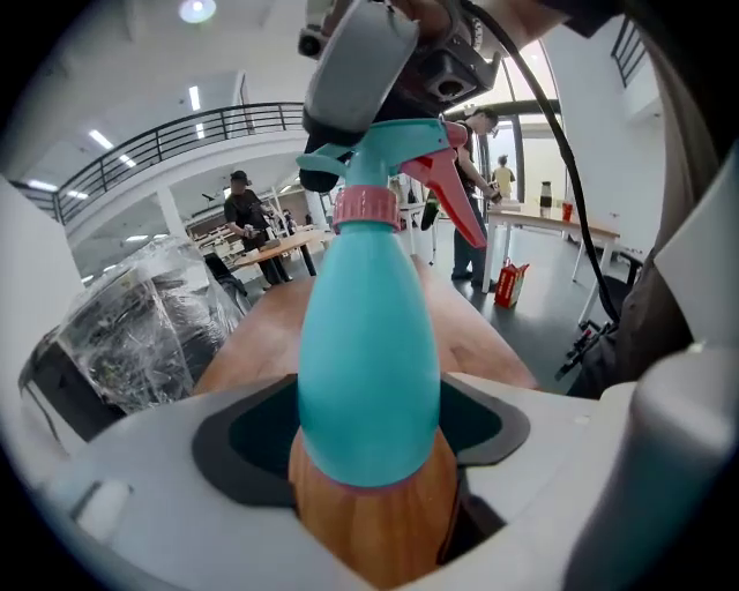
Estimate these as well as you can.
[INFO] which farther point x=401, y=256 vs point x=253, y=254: point x=253, y=254
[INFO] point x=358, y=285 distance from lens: 0.2 feet
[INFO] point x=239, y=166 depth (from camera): 8.2 feet
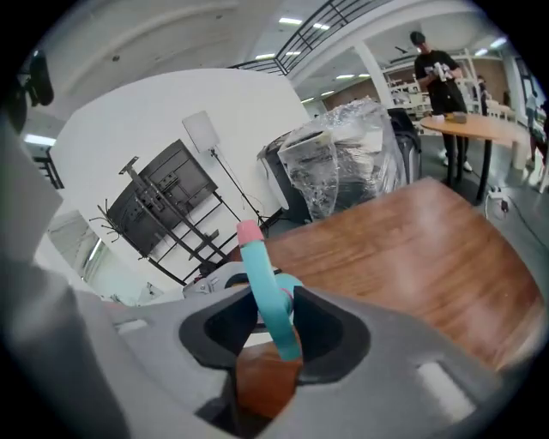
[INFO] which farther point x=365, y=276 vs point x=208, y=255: point x=208, y=255
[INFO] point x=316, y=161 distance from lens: 1.7 feet
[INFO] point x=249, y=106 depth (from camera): 4.5 feet
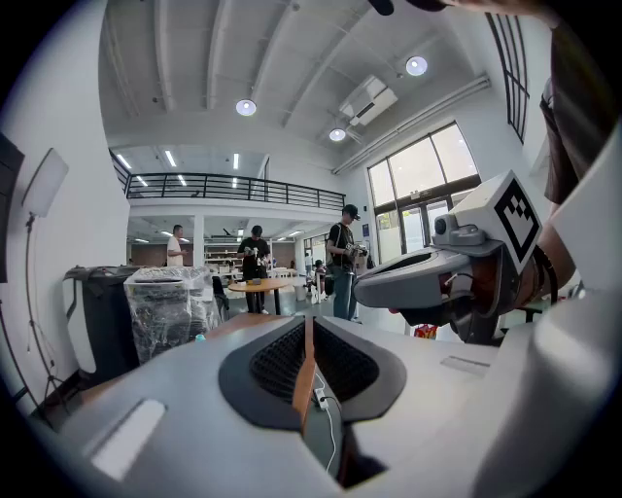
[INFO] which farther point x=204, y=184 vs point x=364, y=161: point x=364, y=161
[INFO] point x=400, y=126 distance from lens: 9.5 feet
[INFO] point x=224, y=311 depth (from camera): 5.1 feet
